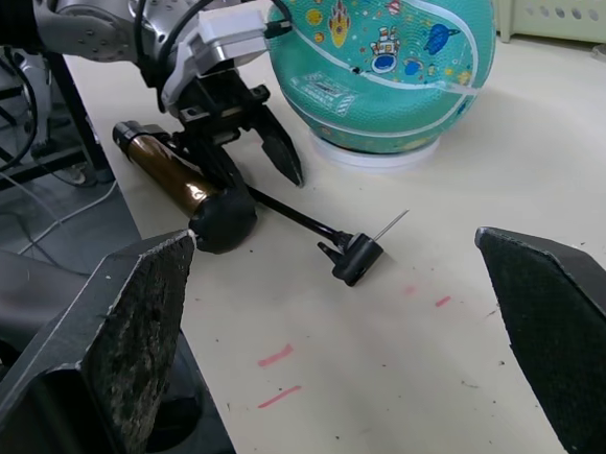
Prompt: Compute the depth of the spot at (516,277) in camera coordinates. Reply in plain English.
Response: The spot at (516,277) sits 8.7 cm from the camera.

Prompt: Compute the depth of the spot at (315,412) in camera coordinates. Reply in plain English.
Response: The spot at (315,412) sits 19.9 cm from the camera.

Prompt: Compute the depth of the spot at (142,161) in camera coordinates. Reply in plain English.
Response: The spot at (142,161) sits 33.5 cm from the camera.

